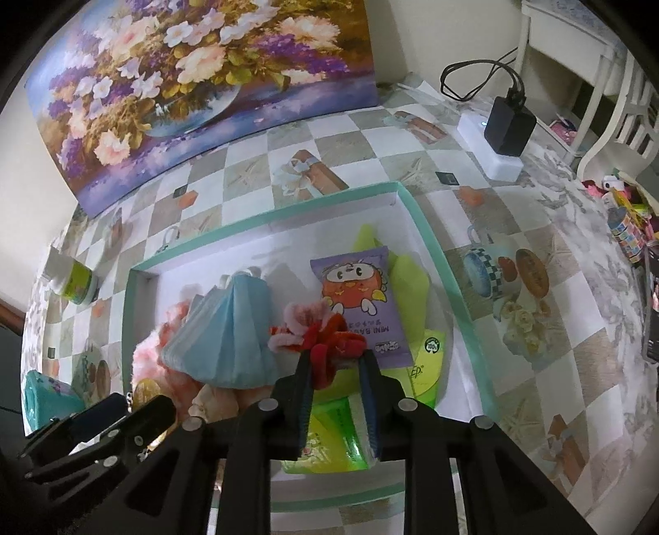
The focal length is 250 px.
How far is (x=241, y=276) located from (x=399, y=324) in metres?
0.119

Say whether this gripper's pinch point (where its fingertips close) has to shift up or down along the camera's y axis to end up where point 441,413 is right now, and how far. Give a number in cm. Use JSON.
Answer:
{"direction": "down", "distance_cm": 5.2}

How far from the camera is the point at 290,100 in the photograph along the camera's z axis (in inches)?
11.24

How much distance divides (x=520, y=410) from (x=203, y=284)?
301 mm

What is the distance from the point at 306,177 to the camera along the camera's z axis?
0.834 feet

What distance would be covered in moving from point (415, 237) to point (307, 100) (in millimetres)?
270

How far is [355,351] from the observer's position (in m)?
0.116

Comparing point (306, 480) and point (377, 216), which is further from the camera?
point (377, 216)

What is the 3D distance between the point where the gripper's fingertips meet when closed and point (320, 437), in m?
0.049

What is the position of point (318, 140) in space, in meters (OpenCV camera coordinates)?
(-0.019, -0.188, 0.279)

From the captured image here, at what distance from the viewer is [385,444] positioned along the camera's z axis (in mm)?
64

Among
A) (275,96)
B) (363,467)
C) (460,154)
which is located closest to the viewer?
(363,467)

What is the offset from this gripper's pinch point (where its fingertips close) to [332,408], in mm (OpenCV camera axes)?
(-2, 29, 0)

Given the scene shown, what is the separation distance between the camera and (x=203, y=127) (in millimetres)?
284

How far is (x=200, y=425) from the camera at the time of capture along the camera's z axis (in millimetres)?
63

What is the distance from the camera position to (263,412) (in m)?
0.071

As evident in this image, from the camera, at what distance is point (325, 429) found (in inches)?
5.03

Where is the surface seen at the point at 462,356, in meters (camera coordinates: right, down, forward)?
(0.095, 0.049, 0.165)

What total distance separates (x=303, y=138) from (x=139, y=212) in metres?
0.265

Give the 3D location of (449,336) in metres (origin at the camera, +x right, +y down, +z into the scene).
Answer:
(0.087, 0.035, 0.175)

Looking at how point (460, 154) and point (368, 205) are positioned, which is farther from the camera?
point (460, 154)

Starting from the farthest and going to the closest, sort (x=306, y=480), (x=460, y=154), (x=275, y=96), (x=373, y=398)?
(x=275, y=96)
(x=460, y=154)
(x=306, y=480)
(x=373, y=398)

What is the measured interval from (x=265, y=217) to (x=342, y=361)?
148 millimetres

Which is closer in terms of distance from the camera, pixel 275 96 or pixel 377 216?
pixel 377 216

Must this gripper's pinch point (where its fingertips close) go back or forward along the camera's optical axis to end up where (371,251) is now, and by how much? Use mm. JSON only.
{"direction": "forward", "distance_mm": 50}

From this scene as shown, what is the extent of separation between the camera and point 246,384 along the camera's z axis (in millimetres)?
136

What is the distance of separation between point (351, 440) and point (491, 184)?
28.9 centimetres
